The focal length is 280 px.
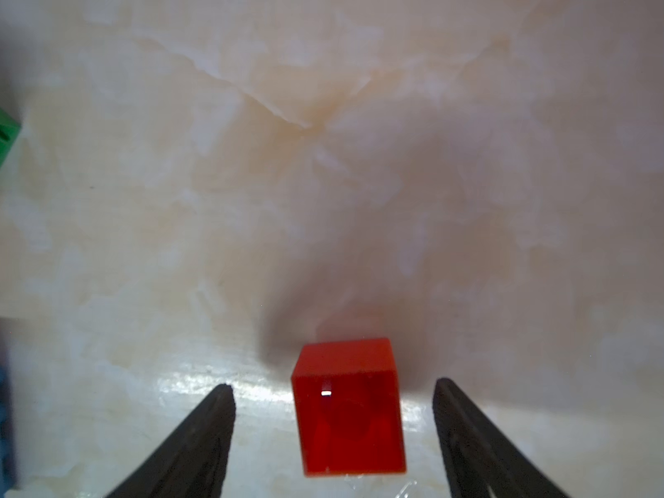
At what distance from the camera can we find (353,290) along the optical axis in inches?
4.16

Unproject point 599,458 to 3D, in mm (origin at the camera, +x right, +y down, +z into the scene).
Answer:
(98, 72, 105)

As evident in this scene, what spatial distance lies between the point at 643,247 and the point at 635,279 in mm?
10

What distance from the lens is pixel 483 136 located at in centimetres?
9.4

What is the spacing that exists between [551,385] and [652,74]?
0.102 meters

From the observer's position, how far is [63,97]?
0.349ft

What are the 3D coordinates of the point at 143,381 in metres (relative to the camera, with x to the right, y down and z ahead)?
(-0.079, 0.052, 0.120)

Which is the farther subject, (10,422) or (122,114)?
(10,422)

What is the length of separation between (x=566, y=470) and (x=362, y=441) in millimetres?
81

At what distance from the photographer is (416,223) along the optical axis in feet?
0.328

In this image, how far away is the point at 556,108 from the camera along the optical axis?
0.090 m

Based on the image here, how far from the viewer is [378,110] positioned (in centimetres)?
9.6

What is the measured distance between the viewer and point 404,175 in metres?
0.098

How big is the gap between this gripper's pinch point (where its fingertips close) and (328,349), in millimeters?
15

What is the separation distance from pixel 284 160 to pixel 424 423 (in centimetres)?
10.8

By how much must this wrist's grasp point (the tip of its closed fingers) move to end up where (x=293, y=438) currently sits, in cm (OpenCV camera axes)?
(-1.7, 2.5, 2.0)

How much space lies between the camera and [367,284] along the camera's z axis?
0.105 metres

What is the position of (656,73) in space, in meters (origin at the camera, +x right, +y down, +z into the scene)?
(0.103, -0.052, 0.086)

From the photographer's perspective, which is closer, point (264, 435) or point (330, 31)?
point (330, 31)

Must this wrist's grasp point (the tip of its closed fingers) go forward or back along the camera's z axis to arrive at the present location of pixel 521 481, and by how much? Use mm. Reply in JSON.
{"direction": "back", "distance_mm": 39}

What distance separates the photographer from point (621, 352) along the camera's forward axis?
0.324ft

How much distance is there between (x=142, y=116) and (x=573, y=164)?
0.154 m

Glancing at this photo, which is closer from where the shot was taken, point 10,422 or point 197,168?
point 197,168

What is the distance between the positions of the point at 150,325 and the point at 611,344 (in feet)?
0.571

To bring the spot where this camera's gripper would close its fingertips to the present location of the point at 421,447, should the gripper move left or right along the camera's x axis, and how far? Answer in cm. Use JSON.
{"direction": "right", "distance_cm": 3.4}
